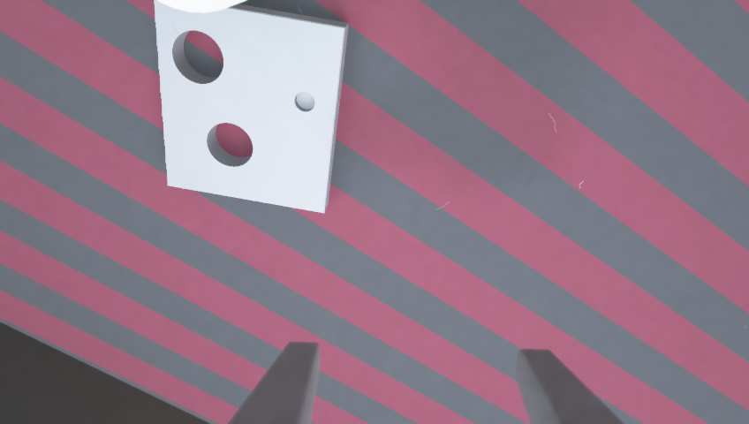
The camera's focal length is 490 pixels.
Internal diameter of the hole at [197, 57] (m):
0.026 m
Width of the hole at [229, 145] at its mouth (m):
0.026 m
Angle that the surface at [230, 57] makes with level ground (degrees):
0°
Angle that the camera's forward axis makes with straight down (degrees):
30°
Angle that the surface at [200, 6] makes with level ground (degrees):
62°
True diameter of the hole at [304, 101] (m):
0.011 m
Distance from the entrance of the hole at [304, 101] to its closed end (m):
0.004 m
